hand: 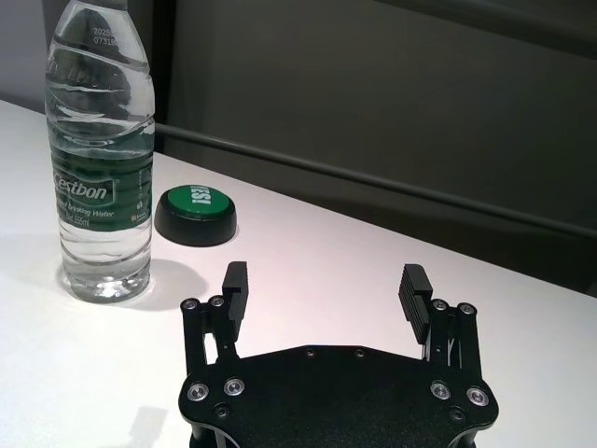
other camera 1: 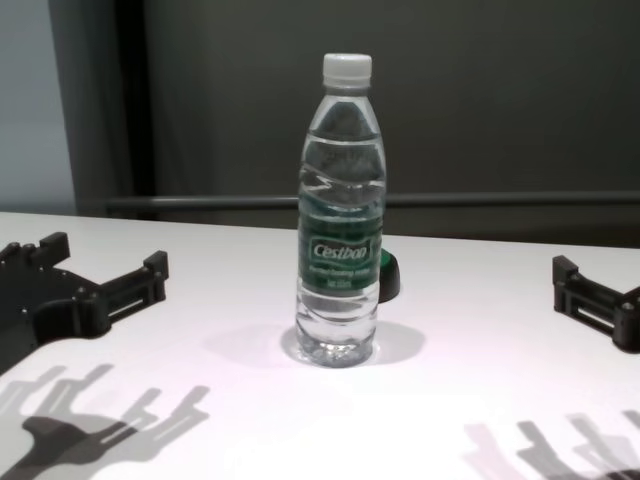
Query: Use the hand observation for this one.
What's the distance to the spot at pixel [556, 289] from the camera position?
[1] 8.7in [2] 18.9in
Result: [2] 18.9in
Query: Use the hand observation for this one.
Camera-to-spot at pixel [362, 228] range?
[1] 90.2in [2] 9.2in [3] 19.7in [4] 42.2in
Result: [3] 19.7in
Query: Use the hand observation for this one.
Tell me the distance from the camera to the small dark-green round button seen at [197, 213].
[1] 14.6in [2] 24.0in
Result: [1] 14.6in
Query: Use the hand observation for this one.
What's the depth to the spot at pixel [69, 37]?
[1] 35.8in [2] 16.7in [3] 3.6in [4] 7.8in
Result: [4] 7.8in
